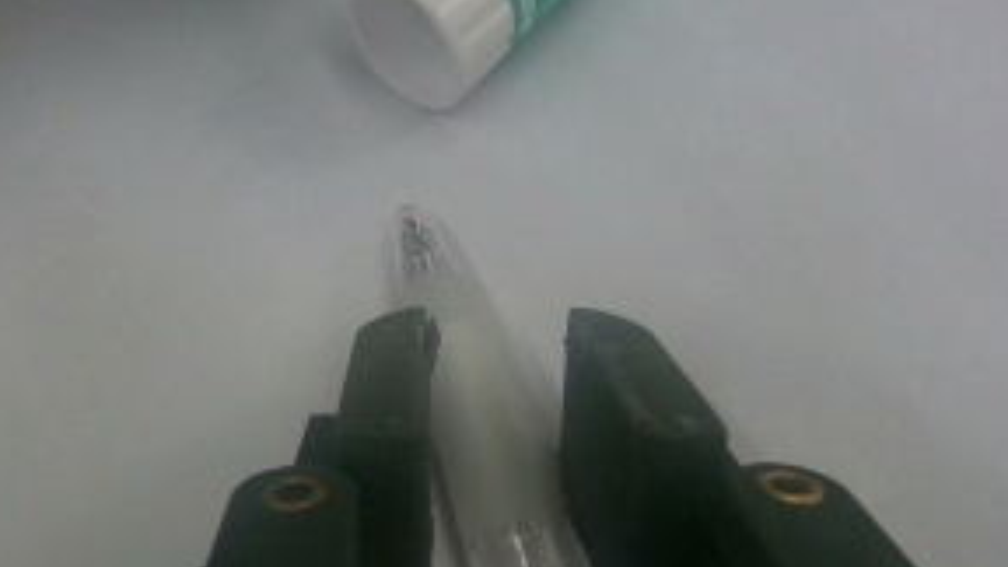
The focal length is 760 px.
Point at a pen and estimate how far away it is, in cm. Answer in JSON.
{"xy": [498, 477], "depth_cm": 9.3}
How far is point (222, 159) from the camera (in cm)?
13.1
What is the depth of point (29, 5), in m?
0.147
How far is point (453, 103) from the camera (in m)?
0.129
